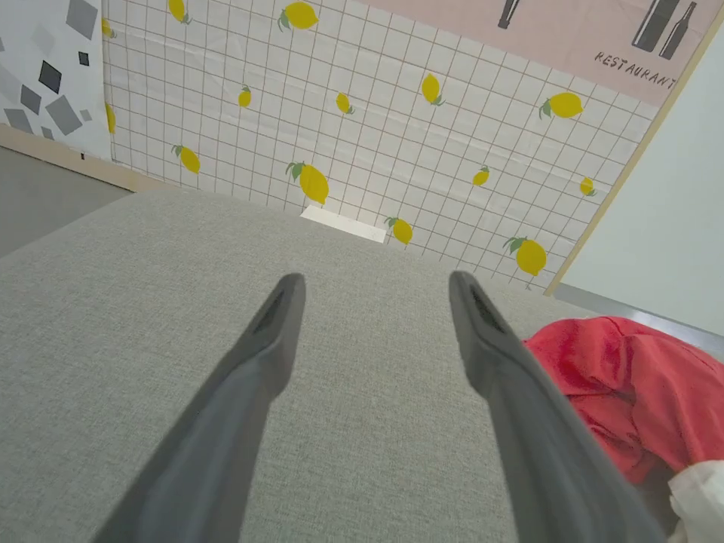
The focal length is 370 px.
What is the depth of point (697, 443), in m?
0.22
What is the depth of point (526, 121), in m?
0.80
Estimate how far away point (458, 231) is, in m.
0.94
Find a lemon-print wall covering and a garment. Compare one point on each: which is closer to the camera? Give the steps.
Lemon-print wall covering: at (294, 104), depth ≈ 85.7 cm
Garment: at (670, 409), depth ≈ 22.8 cm
Compare the depths: 22.8 < 85.7
Answer: garment
